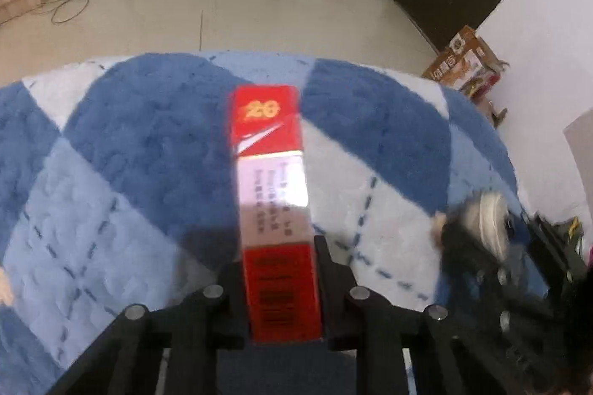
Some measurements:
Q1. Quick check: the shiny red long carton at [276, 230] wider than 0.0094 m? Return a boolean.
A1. True

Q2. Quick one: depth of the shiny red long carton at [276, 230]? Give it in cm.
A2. Approximately 7.9 cm.

